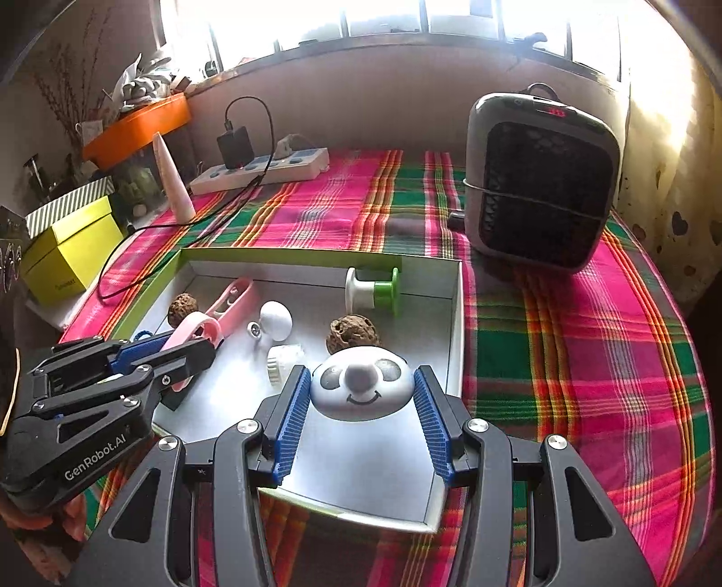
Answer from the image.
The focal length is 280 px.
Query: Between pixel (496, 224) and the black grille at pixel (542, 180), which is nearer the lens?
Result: The black grille at pixel (542, 180)
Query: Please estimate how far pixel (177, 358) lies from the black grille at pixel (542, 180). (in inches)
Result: About 9.4 in
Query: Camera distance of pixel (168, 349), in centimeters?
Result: About 11.8 cm
